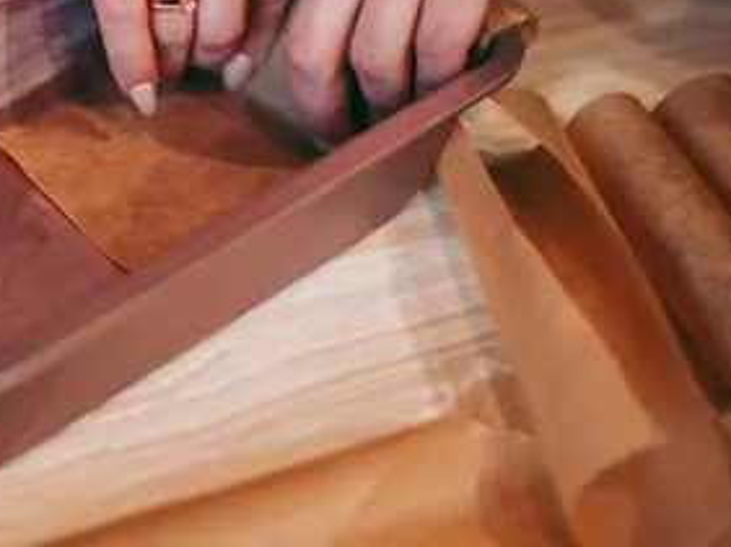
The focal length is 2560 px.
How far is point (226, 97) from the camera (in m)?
0.907
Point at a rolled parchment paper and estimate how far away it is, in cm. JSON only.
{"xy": [708, 265], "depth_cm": 81.9}
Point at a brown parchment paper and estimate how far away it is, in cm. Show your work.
Pixel: (164, 156)
Edges: (45, 193), (532, 27)
Size in the image = √((532 − 45)² + (193 − 27)²) = 515 px
Physical size ≈ 17.7 cm
Distance = focal length × physical size ÷ size in the image = 2560 × 17.7 ÷ 515 = 88.0 cm
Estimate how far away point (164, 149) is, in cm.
88.7
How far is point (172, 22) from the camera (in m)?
0.859
